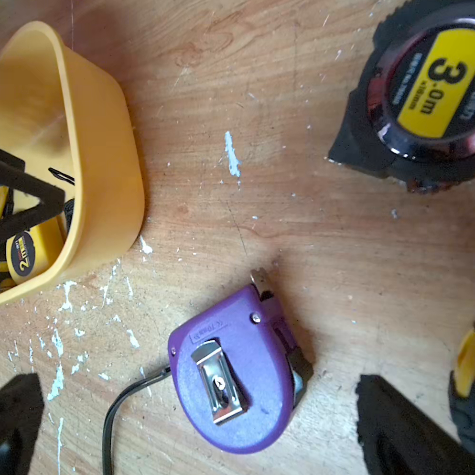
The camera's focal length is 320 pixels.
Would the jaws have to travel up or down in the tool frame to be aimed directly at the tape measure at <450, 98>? Shift up.
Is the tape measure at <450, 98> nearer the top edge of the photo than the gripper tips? Yes.
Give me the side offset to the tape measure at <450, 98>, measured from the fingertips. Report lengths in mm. Maybe 82 millimetres right.
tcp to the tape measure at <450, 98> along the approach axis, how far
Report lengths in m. About 0.05 metres.
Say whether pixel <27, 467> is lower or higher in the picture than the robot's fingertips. In the picture, pixel <27, 467> appears lower than the robot's fingertips.
